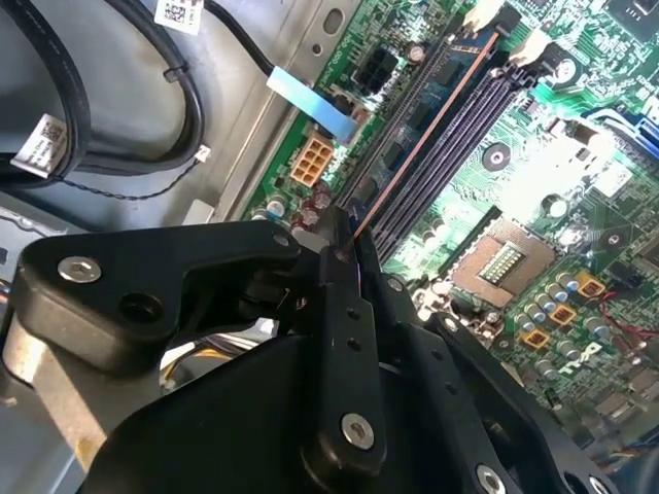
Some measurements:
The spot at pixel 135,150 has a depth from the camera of 18.2 cm.
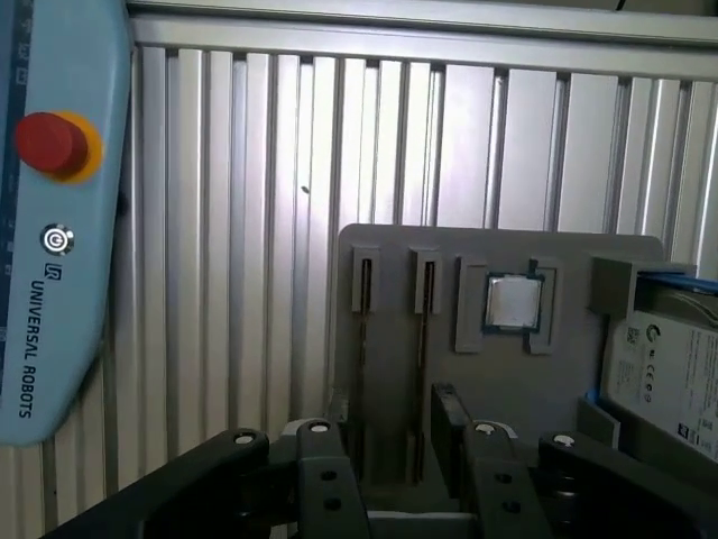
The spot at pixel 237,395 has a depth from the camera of 28.6 cm.
